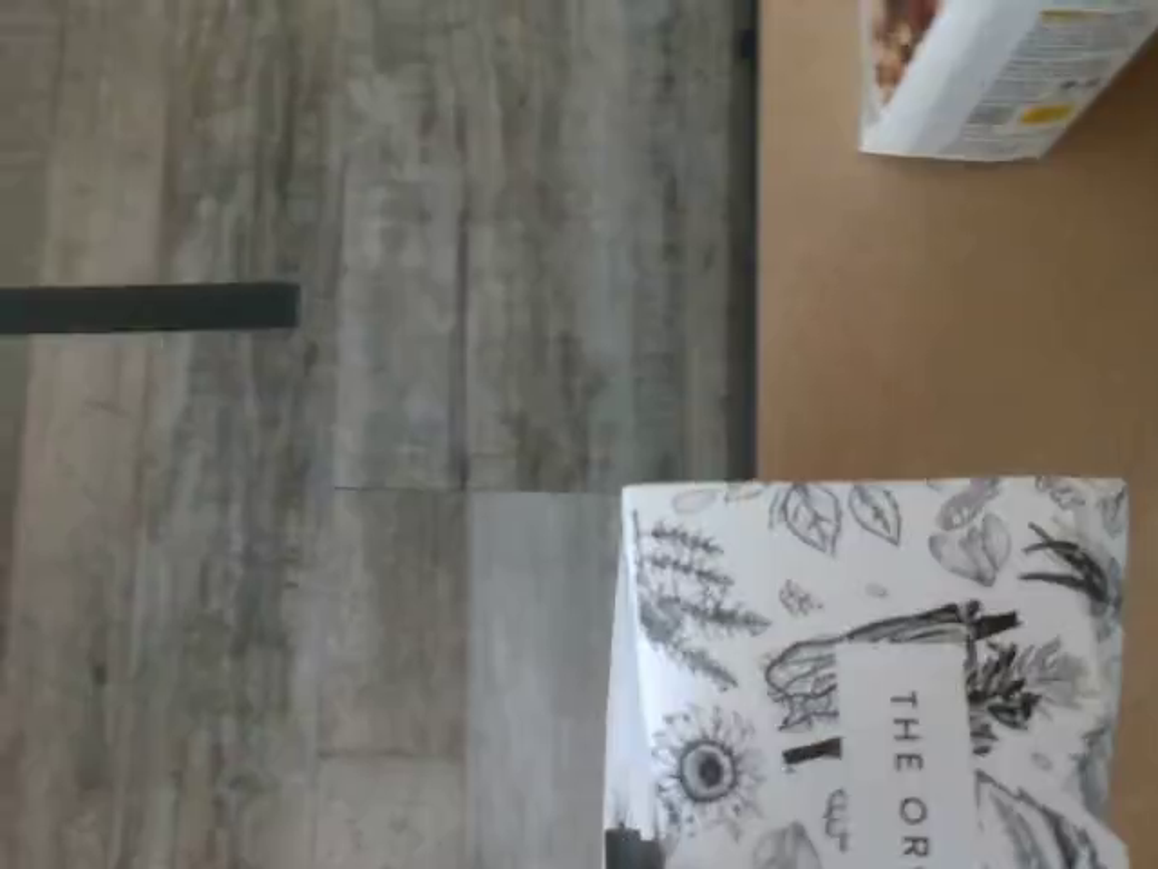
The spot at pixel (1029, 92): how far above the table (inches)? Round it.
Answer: 2 inches.
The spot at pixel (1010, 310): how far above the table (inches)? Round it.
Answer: 0 inches.
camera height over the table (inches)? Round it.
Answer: 13 inches.
